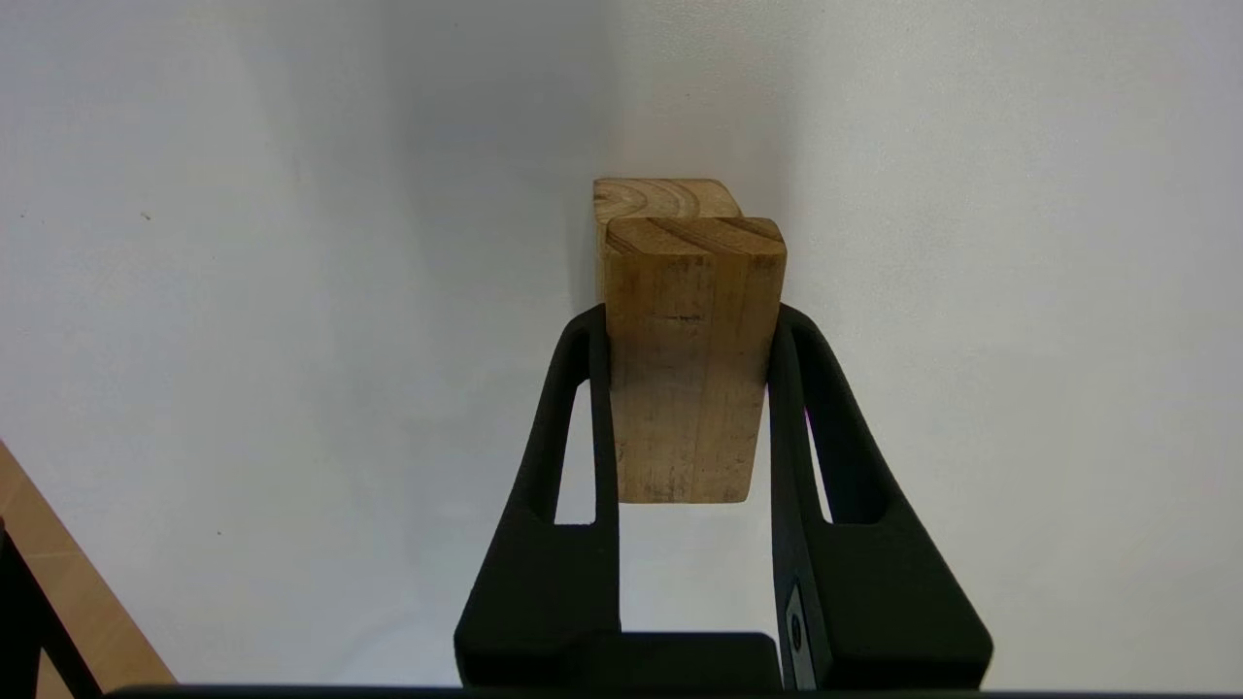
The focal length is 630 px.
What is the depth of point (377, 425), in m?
0.170
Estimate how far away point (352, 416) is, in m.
0.168
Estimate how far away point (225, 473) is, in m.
0.175
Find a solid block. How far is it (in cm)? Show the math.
Location: (687, 387)
Opposite edges: (609, 340), (772, 340)
Apparent size = 772 - 609 = 163 px
True size: about 3.1 cm
Distance from the camera = focal length * true size / apparent size = 630 * 3.1 / 163 = 12.0 cm
